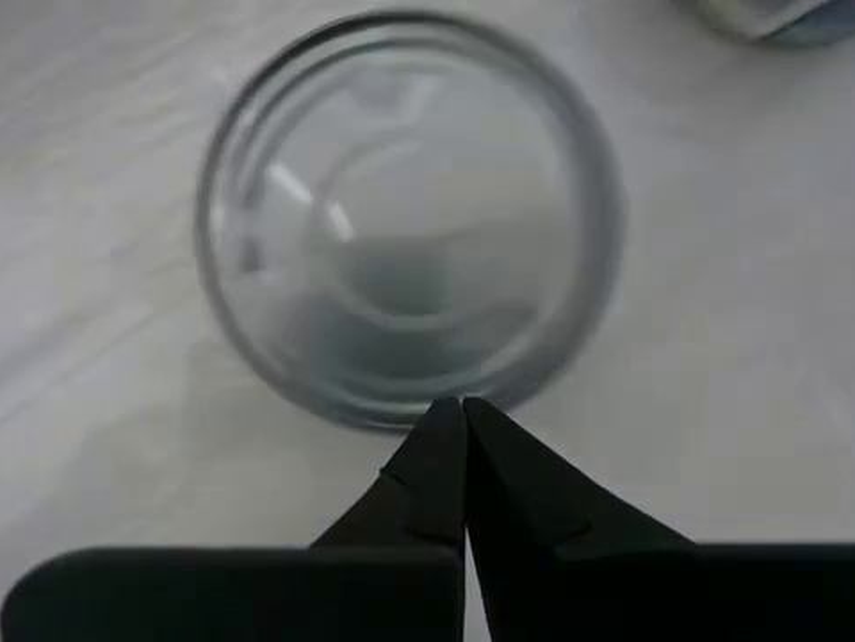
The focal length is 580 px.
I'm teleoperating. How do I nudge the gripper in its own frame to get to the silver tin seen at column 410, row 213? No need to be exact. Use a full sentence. The TCP reaches the silver tin after a tool-frame translation of 1 centimetre left, 3 centimetres up and 5 centimetres forward.
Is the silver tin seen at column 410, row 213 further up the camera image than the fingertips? Yes.
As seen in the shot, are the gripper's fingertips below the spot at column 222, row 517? No.
